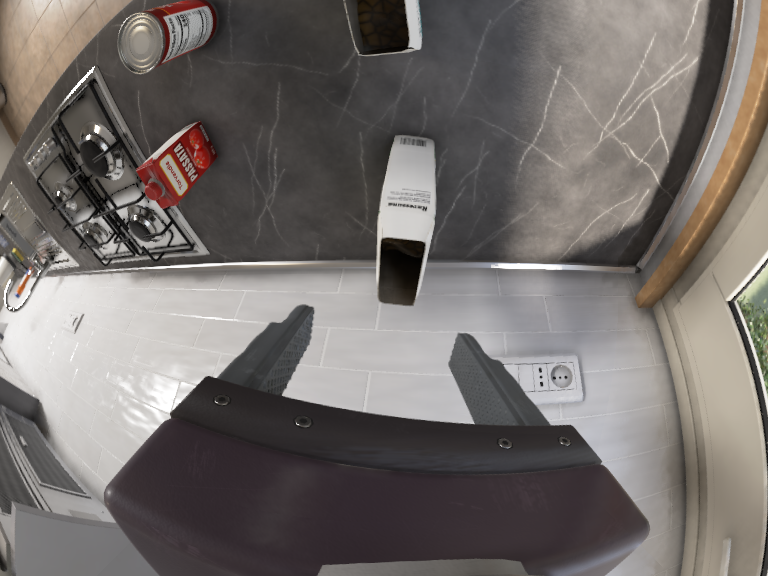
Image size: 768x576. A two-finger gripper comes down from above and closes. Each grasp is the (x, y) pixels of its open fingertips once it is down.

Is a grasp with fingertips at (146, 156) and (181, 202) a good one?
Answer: Yes

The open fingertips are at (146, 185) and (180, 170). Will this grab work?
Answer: Yes

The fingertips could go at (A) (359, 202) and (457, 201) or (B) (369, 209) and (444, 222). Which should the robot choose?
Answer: B

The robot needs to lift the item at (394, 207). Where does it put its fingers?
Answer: [[360, 211], [455, 217]]

